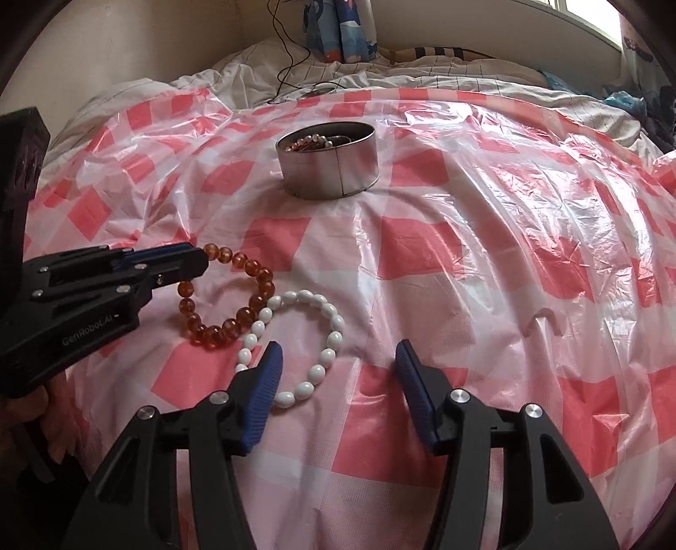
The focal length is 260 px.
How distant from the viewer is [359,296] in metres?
0.14

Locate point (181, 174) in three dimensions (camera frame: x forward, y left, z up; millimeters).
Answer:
(286, 217, 151)

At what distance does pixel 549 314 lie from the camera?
4.35 inches

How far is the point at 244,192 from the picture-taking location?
24.8 cm

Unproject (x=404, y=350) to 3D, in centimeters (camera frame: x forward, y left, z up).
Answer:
(10.5, -2.8, -2.8)

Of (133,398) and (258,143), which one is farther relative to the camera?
(258,143)

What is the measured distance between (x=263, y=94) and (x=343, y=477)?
0.87 metres

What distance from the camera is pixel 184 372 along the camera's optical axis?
0.12 metres

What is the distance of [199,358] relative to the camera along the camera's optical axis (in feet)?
0.43

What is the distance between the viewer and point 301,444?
9.6cm

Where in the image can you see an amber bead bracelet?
(253,306)

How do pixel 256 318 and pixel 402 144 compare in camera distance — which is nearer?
pixel 256 318

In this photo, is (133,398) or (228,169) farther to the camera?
(228,169)

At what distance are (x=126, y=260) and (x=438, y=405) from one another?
16.6 centimetres

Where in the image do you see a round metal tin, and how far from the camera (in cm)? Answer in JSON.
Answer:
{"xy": [328, 171], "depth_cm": 20.5}

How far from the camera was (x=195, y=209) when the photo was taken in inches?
10.13

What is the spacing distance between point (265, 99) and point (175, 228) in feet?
2.03

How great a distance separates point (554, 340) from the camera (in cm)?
10.2

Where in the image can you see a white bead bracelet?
(330,315)

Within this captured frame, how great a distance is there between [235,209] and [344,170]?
110 mm
